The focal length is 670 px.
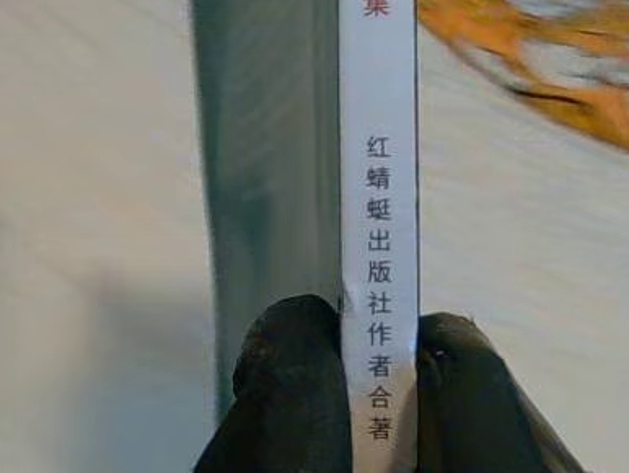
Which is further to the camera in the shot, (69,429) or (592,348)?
(592,348)

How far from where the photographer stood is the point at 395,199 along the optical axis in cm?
7.7

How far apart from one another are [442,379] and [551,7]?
1132 millimetres

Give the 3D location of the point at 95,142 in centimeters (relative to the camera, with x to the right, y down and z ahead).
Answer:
(-16.5, -7.0, 50.6)

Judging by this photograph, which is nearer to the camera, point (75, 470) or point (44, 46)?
point (75, 470)

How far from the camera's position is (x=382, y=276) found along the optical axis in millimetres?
77

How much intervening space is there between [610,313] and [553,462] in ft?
1.635

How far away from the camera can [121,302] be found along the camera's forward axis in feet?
1.270

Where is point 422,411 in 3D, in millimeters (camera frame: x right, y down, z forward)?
(13, 20, 76)

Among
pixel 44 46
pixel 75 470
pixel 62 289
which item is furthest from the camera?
pixel 44 46

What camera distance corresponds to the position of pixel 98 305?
0.380 meters

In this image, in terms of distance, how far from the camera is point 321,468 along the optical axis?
63 millimetres

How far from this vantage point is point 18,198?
0.432 m

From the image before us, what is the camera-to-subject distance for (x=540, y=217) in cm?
60.1

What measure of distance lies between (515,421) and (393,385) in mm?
15

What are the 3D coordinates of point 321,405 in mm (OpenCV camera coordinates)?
(1, 18, 69)

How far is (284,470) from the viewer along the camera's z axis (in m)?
0.062

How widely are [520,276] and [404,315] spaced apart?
1.546 feet

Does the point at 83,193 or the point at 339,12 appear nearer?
the point at 339,12

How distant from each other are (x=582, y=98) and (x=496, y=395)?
2.611 ft

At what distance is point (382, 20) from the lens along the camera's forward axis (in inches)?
3.08

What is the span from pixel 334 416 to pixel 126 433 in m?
0.277

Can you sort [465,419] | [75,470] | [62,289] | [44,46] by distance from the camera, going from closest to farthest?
[465,419]
[75,470]
[62,289]
[44,46]
